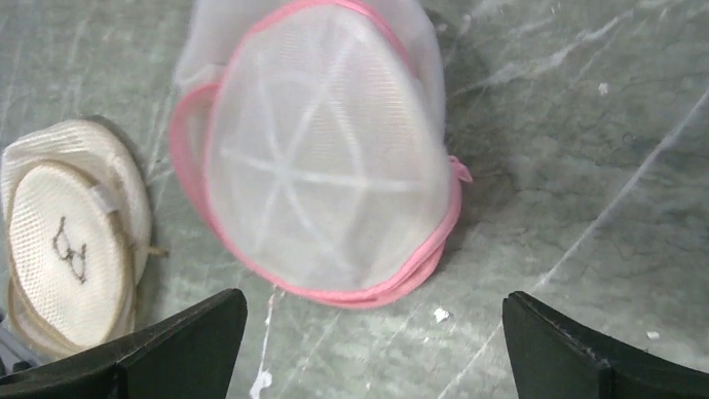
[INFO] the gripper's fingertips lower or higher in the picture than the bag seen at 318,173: Lower.
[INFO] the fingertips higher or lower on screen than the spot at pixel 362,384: Higher.
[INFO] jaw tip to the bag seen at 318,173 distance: 3.2 inches.
